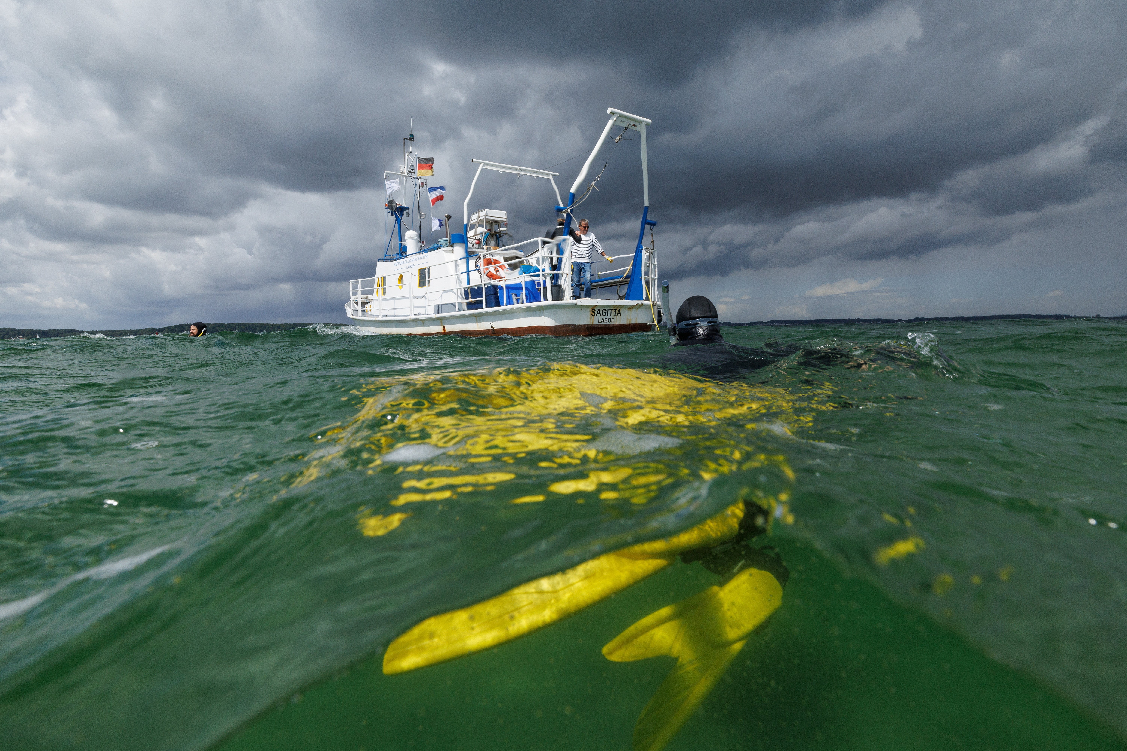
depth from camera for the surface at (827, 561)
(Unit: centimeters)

70.3 centimeters.

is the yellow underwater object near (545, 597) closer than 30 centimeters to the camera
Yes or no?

No.

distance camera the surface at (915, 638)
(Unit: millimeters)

662 millimeters.

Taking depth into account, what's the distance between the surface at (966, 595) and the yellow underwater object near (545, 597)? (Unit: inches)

20.8 inches.

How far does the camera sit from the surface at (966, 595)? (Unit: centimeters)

65.8 centimeters.

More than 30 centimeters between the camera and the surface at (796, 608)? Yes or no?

Yes.

